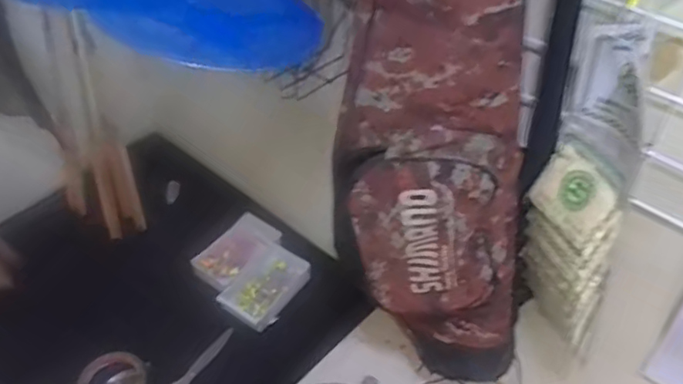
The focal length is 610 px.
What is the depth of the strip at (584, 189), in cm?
57.4
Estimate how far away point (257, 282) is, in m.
1.007
